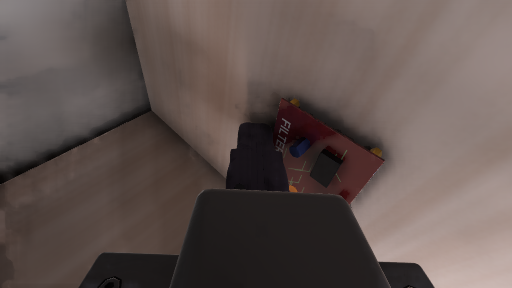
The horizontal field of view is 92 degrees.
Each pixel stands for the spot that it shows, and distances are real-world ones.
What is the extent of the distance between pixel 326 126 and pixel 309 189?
0.053 meters

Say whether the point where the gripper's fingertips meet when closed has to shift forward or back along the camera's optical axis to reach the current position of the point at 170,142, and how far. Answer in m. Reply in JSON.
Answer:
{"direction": "forward", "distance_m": 0.118}

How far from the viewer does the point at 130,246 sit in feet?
0.695

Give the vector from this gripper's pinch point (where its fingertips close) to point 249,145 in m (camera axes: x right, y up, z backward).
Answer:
(-0.003, -0.008, 0.034)

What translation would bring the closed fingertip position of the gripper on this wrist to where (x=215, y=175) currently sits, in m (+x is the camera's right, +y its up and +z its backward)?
(-0.043, -0.041, -0.100)

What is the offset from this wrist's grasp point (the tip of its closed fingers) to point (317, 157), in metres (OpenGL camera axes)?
(0.036, -0.014, 0.029)

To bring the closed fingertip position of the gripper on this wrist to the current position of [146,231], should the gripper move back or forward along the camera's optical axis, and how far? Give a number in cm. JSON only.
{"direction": "forward", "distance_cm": 5.3}

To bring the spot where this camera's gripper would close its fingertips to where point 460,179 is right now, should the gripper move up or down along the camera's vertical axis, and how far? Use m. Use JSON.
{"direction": "down", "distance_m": 0.022}

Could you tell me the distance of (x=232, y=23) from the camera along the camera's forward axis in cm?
14.3

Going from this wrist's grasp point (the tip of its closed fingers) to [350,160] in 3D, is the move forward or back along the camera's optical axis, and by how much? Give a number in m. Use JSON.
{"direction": "back", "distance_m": 0.044}

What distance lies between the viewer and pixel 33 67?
21.0 centimetres

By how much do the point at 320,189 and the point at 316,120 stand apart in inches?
1.93

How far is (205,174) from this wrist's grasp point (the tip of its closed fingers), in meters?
0.119

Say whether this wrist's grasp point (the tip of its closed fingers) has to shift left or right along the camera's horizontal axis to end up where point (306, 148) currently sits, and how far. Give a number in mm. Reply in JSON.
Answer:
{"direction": "right", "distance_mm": 28}

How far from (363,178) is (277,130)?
0.181 feet

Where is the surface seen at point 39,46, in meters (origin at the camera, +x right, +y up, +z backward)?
(-0.180, 0.081, -0.204)

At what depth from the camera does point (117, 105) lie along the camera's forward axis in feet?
0.969

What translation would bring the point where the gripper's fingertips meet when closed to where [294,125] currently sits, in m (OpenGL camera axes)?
(0.022, 0.004, 0.030)

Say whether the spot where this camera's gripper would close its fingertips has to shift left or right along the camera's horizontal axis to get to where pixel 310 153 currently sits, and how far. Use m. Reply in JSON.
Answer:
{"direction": "right", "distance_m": 0.032}

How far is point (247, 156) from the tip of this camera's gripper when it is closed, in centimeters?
4.7
